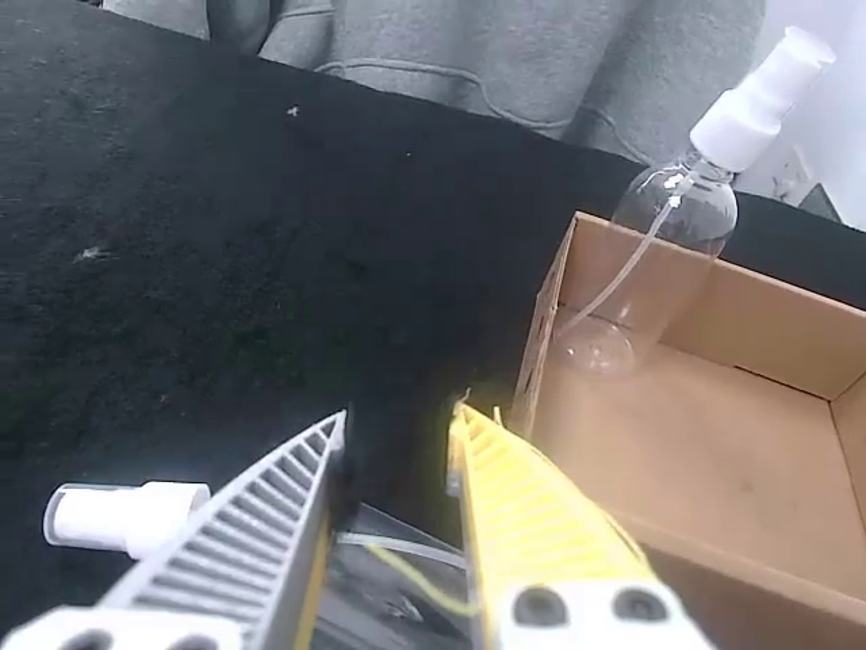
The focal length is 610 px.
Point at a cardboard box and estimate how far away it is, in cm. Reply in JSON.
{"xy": [725, 452], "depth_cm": 27.0}
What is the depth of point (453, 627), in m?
0.199
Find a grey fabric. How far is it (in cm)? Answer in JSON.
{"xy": [614, 75], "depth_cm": 60.5}
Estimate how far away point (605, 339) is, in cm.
28.2
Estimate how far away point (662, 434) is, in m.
0.271
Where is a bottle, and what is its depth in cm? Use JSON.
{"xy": [671, 224], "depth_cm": 23.3}
